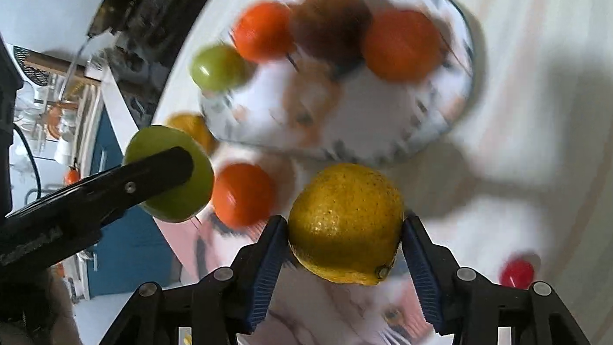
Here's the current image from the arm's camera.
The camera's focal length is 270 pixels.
Pulled directly away from the camera, would the yellow lemon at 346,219 lead the way ahead of the orange at 402,45?
no
If an object sitting exactly at the photo's centre swapped places with the orange at 402,45, which way would the orange at 402,45 move, right or left?
left
If a detector's box for the yellow lemon landed squarely on the green fruit at 218,69, is the box displaced to the left or right of where it belongs?
left
Is it wrong to say that the yellow lemon sits right of the green fruit at 218,69 from the camera's point of view?
no
